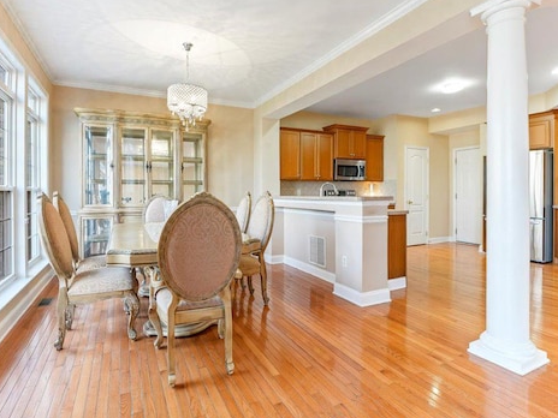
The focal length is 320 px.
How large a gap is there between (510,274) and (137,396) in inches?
91.3

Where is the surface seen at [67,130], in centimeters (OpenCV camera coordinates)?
(-290, -109, 434)

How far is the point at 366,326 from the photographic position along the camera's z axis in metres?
2.74

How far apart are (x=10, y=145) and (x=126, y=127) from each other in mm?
1489

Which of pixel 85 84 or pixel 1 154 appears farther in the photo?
pixel 85 84

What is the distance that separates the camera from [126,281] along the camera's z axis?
2.40m

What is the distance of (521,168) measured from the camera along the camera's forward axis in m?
2.06

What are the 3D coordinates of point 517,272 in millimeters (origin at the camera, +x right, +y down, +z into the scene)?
(1498, 391, 2093)

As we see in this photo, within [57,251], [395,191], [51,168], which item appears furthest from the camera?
[395,191]

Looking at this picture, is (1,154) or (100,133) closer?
(1,154)

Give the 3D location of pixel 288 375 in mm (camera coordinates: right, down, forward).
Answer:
(51, 995, 2008)

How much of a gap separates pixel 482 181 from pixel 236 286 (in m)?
5.08

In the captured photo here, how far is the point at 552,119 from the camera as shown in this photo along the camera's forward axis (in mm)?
4897

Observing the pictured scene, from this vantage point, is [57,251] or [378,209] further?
[378,209]

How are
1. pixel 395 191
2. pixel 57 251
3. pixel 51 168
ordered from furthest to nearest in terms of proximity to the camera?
pixel 395 191 > pixel 51 168 > pixel 57 251

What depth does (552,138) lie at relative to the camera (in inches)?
193

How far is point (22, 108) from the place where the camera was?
3.16 meters

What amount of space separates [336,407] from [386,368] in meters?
0.54

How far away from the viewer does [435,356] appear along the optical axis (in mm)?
2254

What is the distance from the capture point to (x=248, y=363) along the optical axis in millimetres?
2141

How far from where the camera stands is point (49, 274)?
13.4ft

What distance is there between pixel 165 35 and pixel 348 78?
1890 mm

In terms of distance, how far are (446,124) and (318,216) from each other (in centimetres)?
408
